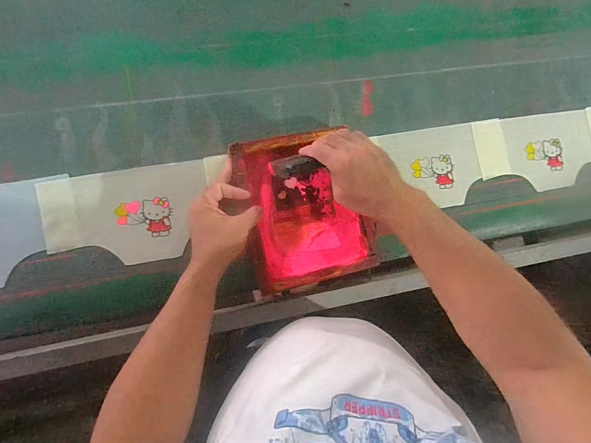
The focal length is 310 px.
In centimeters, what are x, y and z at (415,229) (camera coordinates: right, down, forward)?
(14.5, 0.9, 37.2)

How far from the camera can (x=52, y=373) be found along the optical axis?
1591 mm

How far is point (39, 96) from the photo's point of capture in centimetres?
49.5

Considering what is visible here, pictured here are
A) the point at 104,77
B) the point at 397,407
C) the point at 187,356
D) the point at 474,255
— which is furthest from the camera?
the point at 104,77

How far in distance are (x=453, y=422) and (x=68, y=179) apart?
60.4 centimetres

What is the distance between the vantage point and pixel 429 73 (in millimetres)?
576

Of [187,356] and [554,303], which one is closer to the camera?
[187,356]

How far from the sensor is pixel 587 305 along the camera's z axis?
1.00m

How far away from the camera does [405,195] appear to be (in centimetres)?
39.0

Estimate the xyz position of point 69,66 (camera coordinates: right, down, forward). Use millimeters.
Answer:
(-370, -253, 503)

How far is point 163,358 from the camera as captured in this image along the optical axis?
1.218ft

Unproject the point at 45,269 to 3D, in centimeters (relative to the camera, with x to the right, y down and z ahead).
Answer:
(-39.3, 7.6, 48.4)

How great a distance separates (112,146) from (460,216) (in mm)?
630

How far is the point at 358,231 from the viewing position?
0.53m

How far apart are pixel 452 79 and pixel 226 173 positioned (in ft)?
1.52

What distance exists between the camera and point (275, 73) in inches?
21.94

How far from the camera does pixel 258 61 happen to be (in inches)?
21.93

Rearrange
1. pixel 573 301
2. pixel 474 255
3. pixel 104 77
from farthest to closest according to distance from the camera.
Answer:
pixel 573 301, pixel 104 77, pixel 474 255

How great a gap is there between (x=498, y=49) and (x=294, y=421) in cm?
75.3

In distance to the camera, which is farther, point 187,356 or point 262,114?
point 262,114

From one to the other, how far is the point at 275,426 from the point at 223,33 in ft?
1.98

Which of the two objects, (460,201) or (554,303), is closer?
(460,201)

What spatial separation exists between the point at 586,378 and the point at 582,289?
979mm
